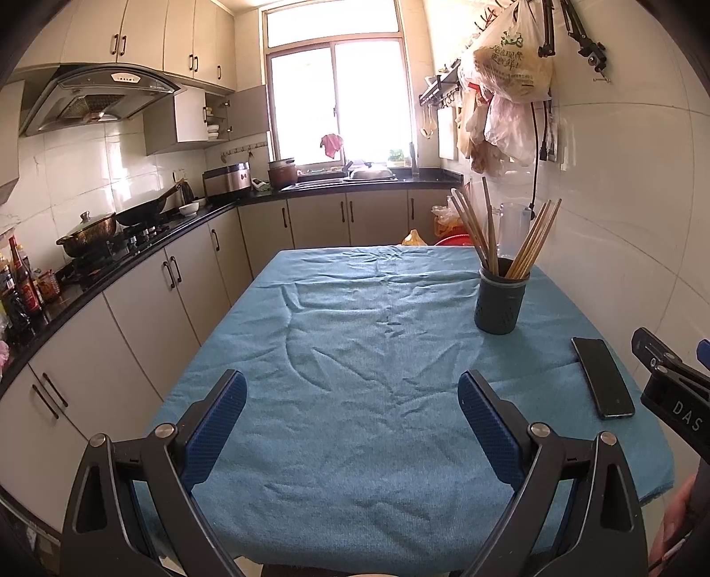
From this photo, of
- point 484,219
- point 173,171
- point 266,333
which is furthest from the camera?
point 173,171

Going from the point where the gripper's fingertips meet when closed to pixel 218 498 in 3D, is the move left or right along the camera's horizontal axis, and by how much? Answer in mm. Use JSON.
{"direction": "left", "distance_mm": 130}

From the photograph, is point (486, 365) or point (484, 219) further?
point (484, 219)

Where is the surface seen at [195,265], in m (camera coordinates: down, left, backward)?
(-0.154, 0.791, -1.210)

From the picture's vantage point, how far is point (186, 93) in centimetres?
114.6

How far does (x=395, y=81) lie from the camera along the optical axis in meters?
1.636

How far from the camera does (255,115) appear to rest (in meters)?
1.754

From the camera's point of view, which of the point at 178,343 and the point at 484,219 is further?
the point at 484,219

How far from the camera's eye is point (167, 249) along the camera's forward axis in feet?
3.253

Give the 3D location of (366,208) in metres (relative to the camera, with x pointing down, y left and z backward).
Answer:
(-0.525, -0.084, -1.583)

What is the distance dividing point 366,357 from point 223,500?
26.1cm

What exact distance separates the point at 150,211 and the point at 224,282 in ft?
2.054

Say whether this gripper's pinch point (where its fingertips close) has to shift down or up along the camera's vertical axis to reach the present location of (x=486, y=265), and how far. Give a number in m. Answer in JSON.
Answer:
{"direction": "up", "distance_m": 0.080}

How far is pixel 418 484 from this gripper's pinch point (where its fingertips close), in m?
0.169

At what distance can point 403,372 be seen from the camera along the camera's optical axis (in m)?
0.341

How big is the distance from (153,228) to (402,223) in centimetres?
142.4

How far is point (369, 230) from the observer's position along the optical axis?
1.647 meters

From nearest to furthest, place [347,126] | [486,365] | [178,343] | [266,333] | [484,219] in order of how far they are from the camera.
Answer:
[486,365] < [266,333] < [178,343] < [484,219] < [347,126]

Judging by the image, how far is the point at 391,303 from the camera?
1.604ft

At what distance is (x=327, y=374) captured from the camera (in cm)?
34.7

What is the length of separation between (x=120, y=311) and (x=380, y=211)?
1438mm

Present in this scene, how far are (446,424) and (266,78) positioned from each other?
8.258ft

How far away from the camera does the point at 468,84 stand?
0.730 meters

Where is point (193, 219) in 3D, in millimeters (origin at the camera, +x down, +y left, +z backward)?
(-406, 848, -1234)

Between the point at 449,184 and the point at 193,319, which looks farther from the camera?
the point at 449,184

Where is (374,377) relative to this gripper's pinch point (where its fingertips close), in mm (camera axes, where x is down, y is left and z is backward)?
(70, -28, -207)

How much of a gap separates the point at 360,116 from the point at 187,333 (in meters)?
1.929
